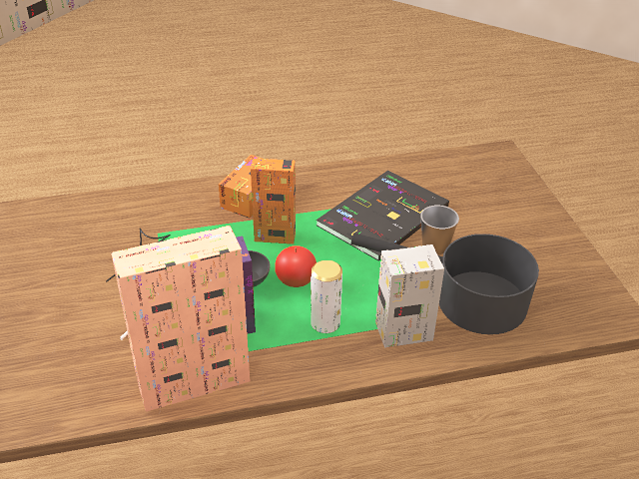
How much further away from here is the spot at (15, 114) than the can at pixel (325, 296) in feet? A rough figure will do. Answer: ~7 feet.
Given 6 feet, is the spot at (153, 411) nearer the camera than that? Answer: Yes.
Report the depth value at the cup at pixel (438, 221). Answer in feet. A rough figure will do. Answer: ~5 feet.
